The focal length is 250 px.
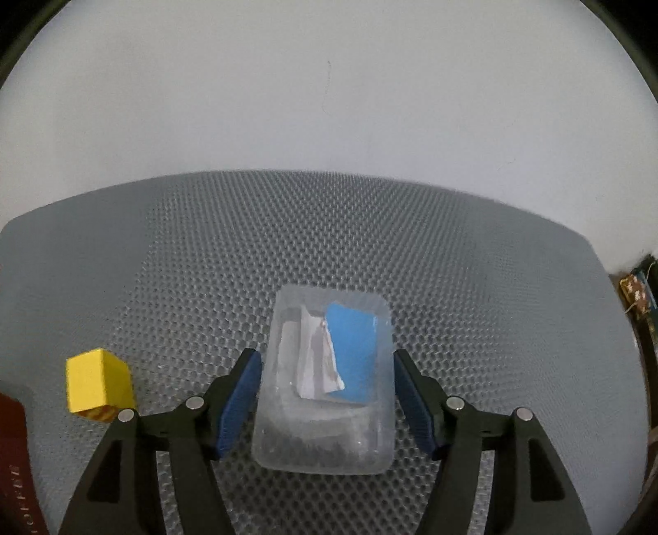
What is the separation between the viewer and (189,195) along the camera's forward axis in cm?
23.6

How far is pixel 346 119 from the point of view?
0.781 ft

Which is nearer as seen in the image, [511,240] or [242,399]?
[242,399]

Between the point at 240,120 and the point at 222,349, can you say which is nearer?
the point at 222,349

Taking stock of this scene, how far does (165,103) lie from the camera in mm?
197

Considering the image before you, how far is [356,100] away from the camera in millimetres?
219

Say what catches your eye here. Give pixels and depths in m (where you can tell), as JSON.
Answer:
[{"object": "clear plastic case", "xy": [325, 383]}, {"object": "grey tabletop", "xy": [329, 231], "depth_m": 0.218}]

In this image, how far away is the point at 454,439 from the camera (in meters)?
0.058

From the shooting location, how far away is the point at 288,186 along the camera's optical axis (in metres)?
0.253

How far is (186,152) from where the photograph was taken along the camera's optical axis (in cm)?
25.4

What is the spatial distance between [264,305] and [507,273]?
23.7 cm

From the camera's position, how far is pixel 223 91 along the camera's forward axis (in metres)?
0.201

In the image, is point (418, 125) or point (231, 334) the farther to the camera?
point (418, 125)

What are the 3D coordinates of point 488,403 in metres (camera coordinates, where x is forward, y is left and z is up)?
(0.136, -0.116, -0.084)

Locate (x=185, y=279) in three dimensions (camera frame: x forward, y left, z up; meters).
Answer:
(0.174, 0.106, 0.004)

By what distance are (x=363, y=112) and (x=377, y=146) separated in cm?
4.6

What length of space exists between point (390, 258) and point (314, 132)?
0.563 ft

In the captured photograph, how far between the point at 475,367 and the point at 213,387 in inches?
6.59
